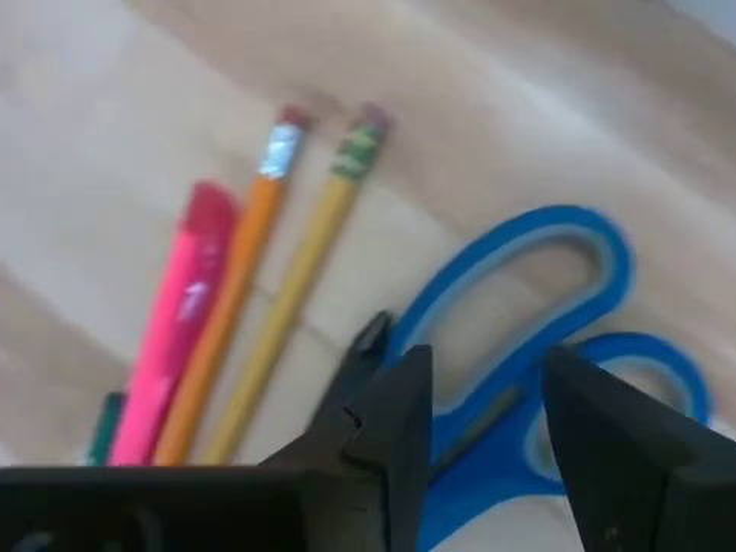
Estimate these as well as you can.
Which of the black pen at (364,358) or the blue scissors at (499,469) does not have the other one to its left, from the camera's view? the black pen
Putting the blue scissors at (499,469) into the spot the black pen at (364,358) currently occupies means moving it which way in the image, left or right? left
